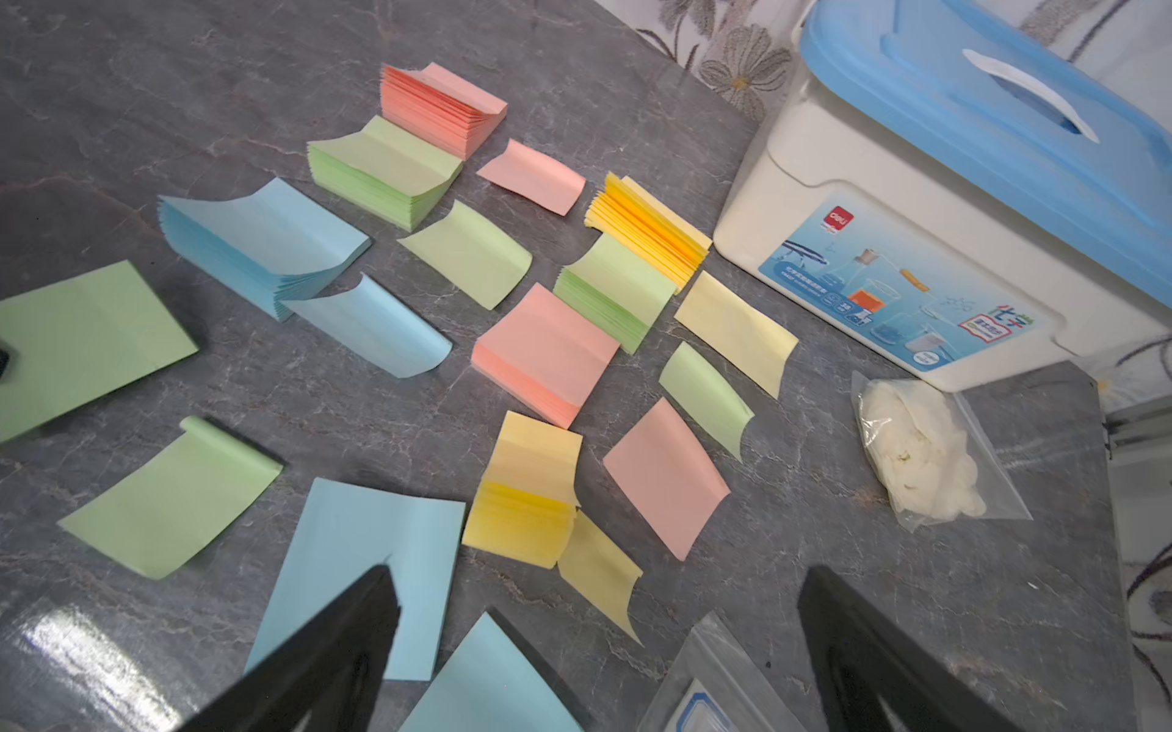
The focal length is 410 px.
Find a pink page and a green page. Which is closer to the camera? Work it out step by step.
Pink page: at (661, 468), depth ≈ 28.6 cm
Green page: at (177, 501), depth ≈ 21.3 cm
Compare the depths: 21.3 < 28.6
Closer: green page
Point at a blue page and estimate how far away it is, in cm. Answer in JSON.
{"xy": [360, 527], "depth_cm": 21.2}
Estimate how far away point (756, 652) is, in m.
0.26
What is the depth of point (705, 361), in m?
0.34
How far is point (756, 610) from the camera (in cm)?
27.1
